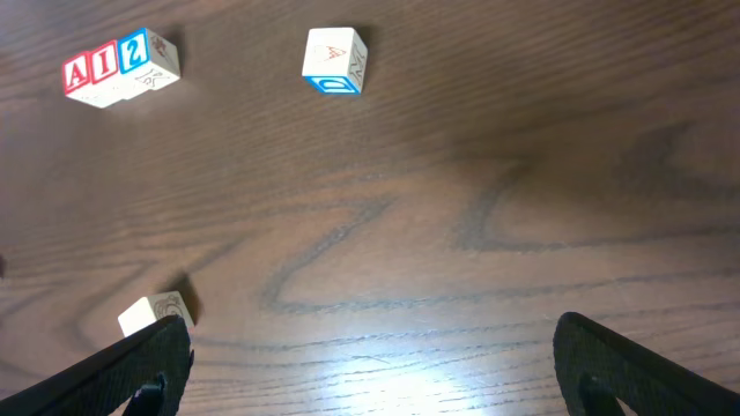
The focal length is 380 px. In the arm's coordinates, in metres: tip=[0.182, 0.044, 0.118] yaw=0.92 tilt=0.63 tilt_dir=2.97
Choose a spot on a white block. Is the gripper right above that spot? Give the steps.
White block: at (335, 59)
Where the gripper would land: (439, 292)
Error right in the picture ≈ -0.054 m
Error up in the picture ≈ 0.136 m
Picture right, in the arm's axes = (cos(yaw), sin(yaw)) = (cos(0.92), sin(0.92)) = (0.606, 0.796)
Picture up, in the arm's axes = (-sin(yaw), cos(yaw)) = (-0.796, 0.606)
Move = error right × picture right + error up × picture up = -0.054 × (0.606, 0.796) + 0.136 × (-0.796, 0.606) = (-0.141, 0.039) m
New position = tip + move = (0.182, 0.044) + (-0.141, 0.039) = (0.041, 0.083) m
Distance to move = √((-0.141)² + 0.039²) = 0.146 m
Lined up (within 0.02 m)? 0.146 ≥ 0.02, so no
